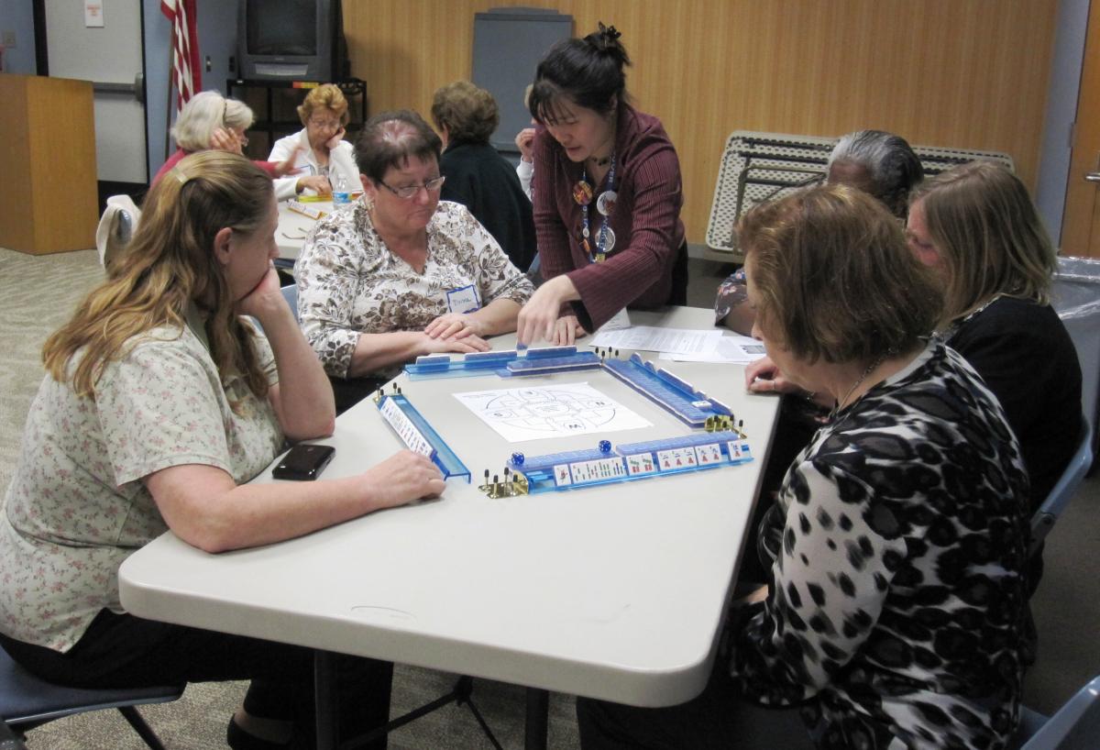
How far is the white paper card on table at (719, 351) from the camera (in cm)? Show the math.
Edges: (661, 353), (764, 357)
True size across the view ≈ 23.5 cm
Size in pixels = √((764 - 661)² + (357 - 353)²) = 103 px
Focal length ≈ 940 px
Distance = focal length · true size / size in pixels = 940 · 23.5 / 103 = 214.5 cm
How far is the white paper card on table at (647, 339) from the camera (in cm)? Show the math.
Edges: (595, 335), (717, 343)
True size across the view ≈ 29.6 cm
Size in pixels = √((717 - 595)² + (343 - 335)²) = 122 px
Distance = focal length · true size / size in pixels = 940 · 29.6 / 122 = 228.1 cm
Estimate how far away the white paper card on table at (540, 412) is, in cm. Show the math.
Edges: (455, 394), (651, 425)
True size across the view ≈ 35.8 cm
Size in pixels = √((651 - 455)² + (425 - 394)²) = 198 px
Distance = focal length · true size / size in pixels = 940 · 35.8 / 198 = 170.0 cm
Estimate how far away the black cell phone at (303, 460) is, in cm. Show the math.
Edges: (272, 477), (334, 449)
True size across the view ≈ 10.1 cm
Size in pixels = √((334 - 272)² + (477 - 449)²) = 68 px
Distance = focal length · true size / size in pixels = 940 · 10.1 / 68 = 139.6 cm
